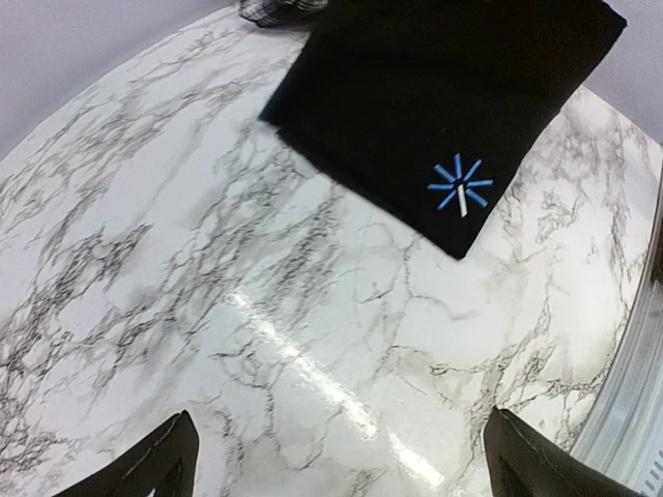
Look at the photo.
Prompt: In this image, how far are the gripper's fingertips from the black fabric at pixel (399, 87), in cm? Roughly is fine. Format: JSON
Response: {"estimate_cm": 29}

